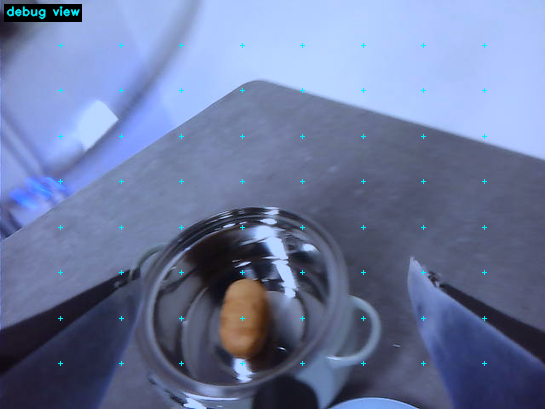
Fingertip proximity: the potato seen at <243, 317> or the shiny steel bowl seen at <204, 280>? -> the potato
